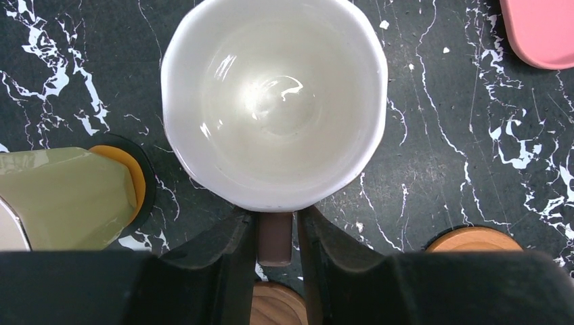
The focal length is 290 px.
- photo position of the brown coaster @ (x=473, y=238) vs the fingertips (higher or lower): Lower.
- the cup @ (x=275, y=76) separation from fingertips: 6.1 centimetres.
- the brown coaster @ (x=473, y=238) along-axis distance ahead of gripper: 1.9 centimetres.
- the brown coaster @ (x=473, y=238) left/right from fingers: Right: 15.3 centimetres.
